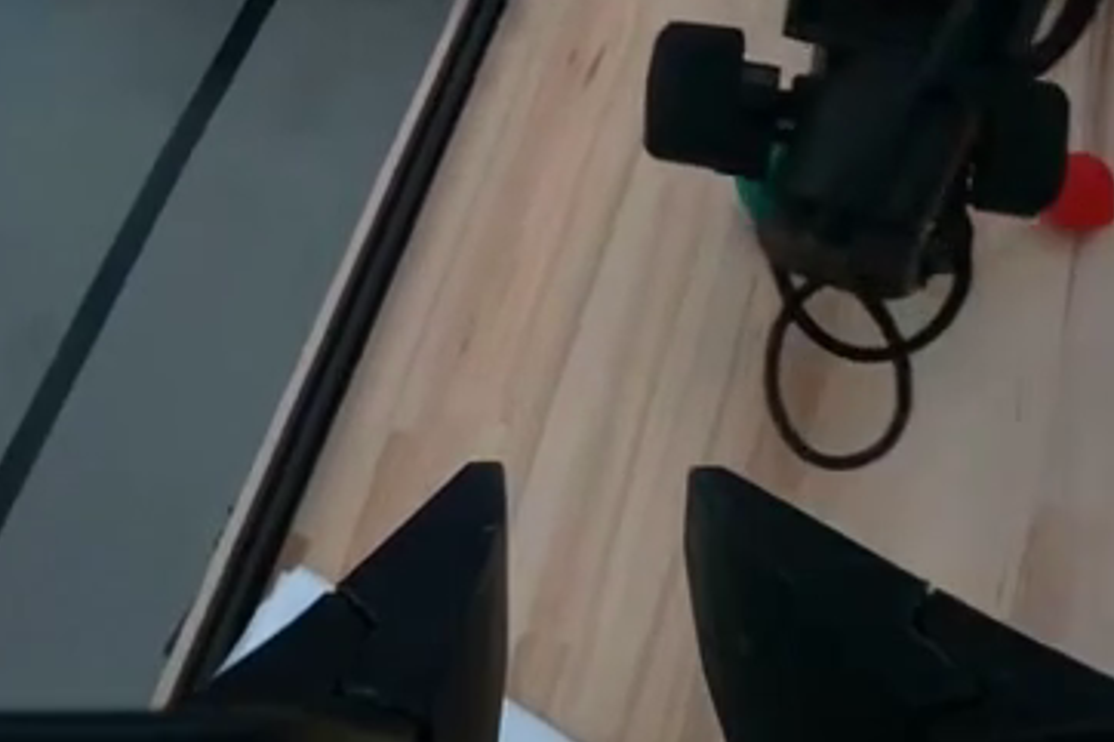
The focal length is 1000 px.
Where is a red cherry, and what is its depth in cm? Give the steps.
Pixel: (1084, 210)
Endpoints: (1074, 231), (1103, 160)
Size in pixels = sqrt((1103 - 1074)**2 + (231 - 160)**2) = 77 px
True size ~ 4.0 cm
Distance from the camera = focal length * true size / size in pixels = 1000 * 4.0 / 77 = 51.9 cm
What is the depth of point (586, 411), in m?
0.574
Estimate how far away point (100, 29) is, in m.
2.183
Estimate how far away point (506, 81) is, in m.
0.698
